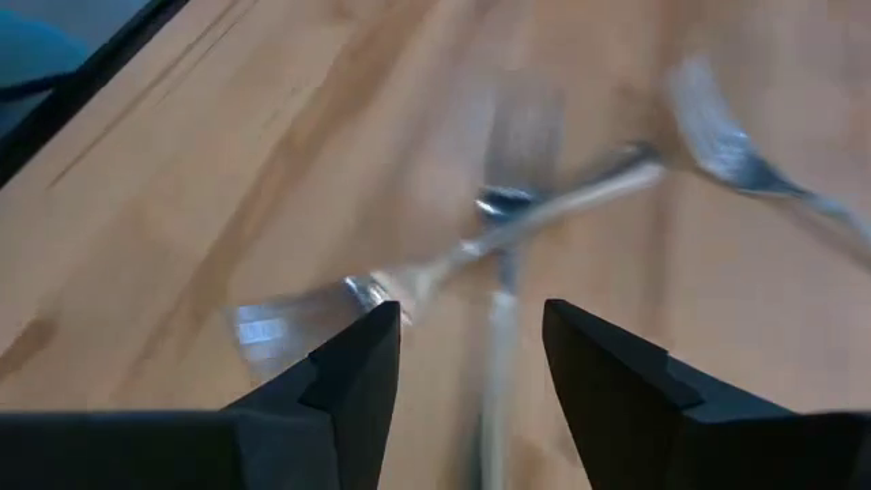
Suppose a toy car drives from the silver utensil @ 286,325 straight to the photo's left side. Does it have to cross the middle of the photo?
no
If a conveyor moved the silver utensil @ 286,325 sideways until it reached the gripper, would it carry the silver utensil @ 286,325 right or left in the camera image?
right
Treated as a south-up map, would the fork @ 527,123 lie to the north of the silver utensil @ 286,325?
no
